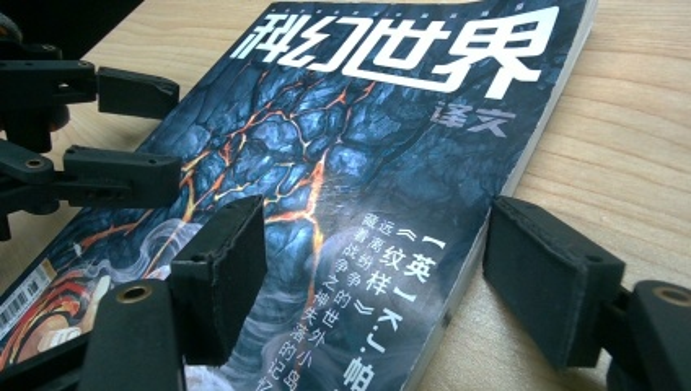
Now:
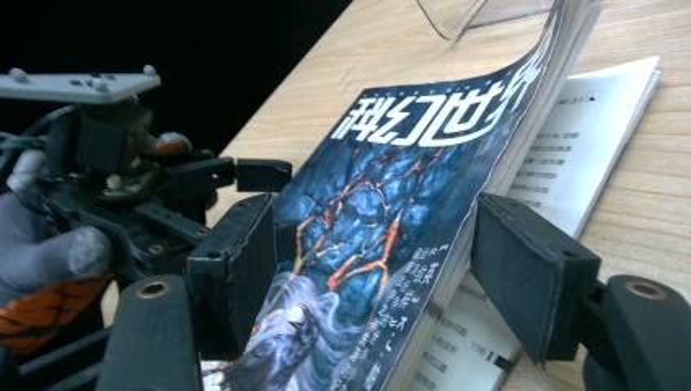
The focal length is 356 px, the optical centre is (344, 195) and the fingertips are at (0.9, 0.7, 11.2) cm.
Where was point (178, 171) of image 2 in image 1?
[0, 69]
